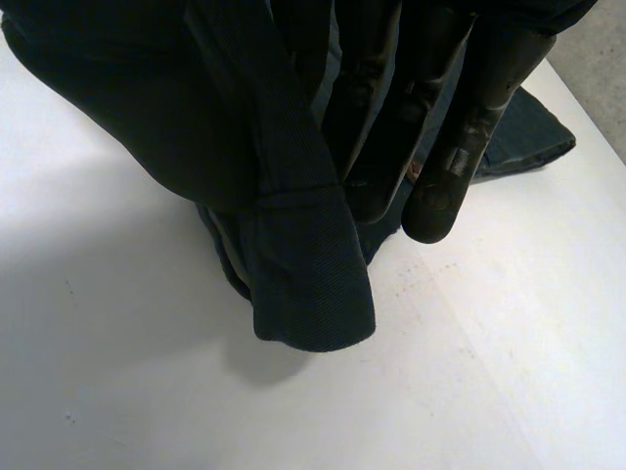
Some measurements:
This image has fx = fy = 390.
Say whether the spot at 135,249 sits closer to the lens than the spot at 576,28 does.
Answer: yes
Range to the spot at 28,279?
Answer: 127 mm
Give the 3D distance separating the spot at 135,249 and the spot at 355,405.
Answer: 107 mm
